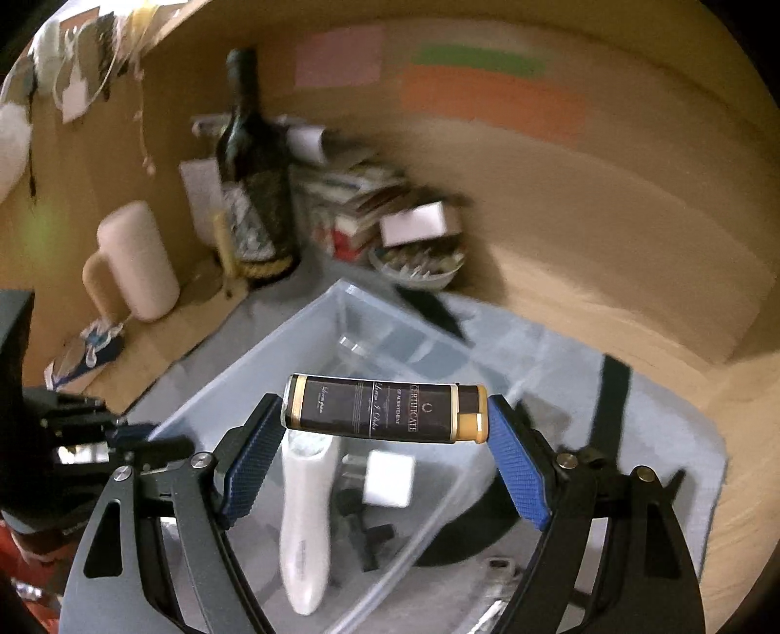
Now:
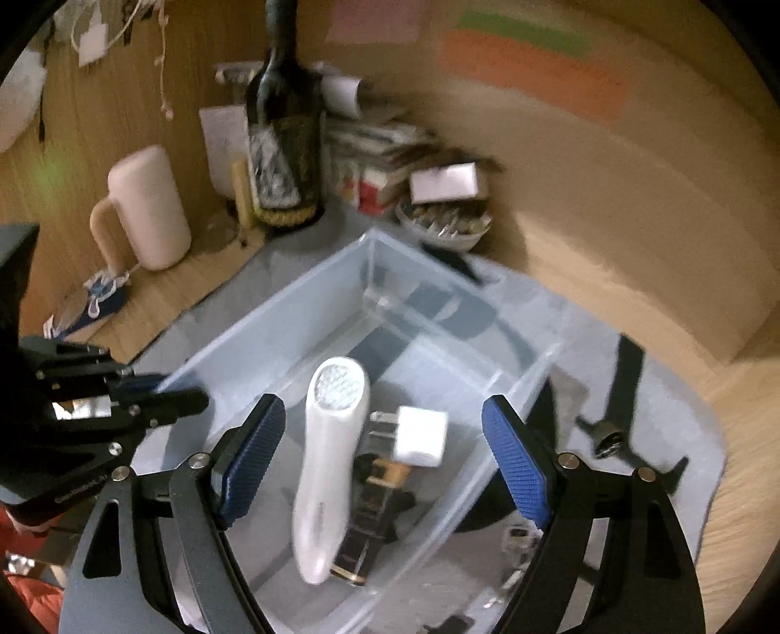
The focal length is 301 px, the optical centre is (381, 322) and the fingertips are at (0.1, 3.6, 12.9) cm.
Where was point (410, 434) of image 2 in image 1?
[377, 477]
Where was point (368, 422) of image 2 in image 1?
[340, 464]
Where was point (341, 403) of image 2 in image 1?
[314, 449]
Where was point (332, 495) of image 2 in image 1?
[313, 533]
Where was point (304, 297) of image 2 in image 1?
[282, 347]
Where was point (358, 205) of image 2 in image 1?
[333, 252]
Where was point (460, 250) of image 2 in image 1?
[434, 289]
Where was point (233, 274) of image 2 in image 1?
[219, 325]
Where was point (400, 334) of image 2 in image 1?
[375, 378]
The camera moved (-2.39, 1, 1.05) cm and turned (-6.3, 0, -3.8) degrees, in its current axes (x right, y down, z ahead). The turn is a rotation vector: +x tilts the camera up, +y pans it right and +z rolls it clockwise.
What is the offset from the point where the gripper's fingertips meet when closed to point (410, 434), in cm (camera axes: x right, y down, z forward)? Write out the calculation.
In image 1: (377, 477)
Lens distortion: small
Corrected for the turn = (377, 477) rotated by (6.3, 0, 3.8) degrees = (368, 437)
Disparity in x = 368 - 410 = -42 px
Pixels from centre = 368 - 381 = -13 px
Depth = (focal length * move right - pixels from centre * move ahead) / disparity = (301 * (-2.39) - (-13) * 1.05) / (-42) = (-719.39 - (-13.65)) / (-42) = -705.74 / (-42) = 16.8 cm
Right of the camera ≈ 1.7 cm
Down from the camera ≈ 6.6 cm
Offset = (right, down, depth) - fingertips = (1.7, 6.6, 16.8) - (0.1, 3.6, 12.9) = (1.6, 3.0, 3.9) cm
Would closing now pinch that exact spot? no
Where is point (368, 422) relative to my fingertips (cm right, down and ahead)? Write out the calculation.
In image 1: (340, 464)
Lens distortion: too large to triangulate
Estimated depth ≈ 20.9 cm
Right of the camera ≈ -1.0 cm
Down from the camera ≈ 7.1 cm
Offset = (right, down, depth) - fingertips = (-1.0, 7.1, 20.9) - (0.1, 3.6, 12.9) = (-1.1, 3.5, 8.0) cm
Would closing now pinch that exact spot? no
